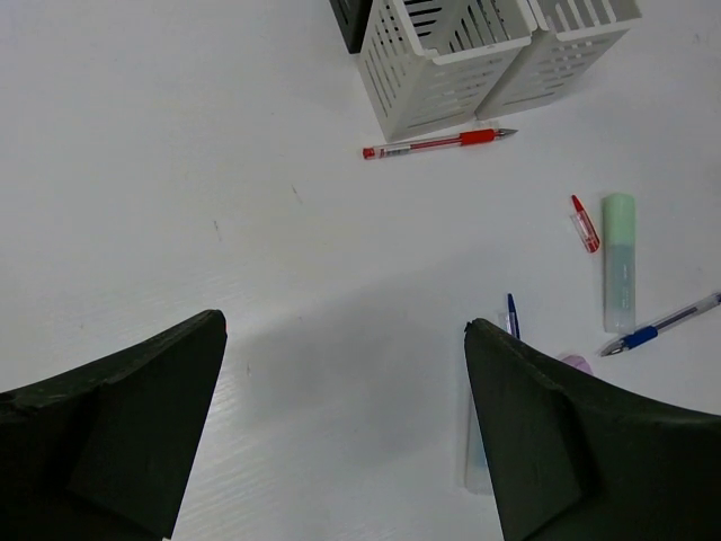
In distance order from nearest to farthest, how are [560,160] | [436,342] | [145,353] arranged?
[145,353] < [436,342] < [560,160]

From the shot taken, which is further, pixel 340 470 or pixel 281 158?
pixel 281 158

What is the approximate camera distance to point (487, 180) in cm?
36.9

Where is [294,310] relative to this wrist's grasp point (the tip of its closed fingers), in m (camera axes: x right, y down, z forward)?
(-0.042, 0.009, 0.172)

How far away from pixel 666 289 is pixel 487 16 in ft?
0.889

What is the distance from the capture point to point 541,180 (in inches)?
14.88

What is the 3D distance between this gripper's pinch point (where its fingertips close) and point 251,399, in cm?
18.4

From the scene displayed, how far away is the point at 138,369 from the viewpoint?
9.4 cm

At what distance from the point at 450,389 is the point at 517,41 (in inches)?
9.42

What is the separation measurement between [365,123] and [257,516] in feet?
0.988

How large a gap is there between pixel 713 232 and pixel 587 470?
44.3 centimetres

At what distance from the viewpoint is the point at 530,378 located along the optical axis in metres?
0.091

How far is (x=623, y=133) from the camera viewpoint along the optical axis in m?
0.403

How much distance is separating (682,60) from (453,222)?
0.305 m

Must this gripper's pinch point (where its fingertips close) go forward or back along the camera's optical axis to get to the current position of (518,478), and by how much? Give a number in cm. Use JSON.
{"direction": "back", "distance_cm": 5.2}

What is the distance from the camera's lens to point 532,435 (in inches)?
3.55

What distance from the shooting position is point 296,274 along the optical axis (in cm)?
32.7

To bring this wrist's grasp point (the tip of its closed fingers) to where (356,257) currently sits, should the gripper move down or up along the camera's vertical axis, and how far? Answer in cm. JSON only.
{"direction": "up", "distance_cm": 2.9}

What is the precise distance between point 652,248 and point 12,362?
49.9 centimetres

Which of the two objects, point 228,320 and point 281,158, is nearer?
point 228,320

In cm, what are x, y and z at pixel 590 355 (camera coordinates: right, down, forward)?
(18.6, 6.5, 35.5)

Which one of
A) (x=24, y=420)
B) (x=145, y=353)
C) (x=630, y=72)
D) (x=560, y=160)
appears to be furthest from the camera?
(x=630, y=72)

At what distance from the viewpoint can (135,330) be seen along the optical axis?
301 millimetres

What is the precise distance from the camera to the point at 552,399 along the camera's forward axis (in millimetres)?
80

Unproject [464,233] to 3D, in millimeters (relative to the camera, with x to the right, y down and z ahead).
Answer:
(84, -33, 356)

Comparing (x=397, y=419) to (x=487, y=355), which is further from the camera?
(x=397, y=419)

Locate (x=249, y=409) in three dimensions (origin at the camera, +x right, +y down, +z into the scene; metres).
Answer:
(-0.076, 0.093, 0.304)
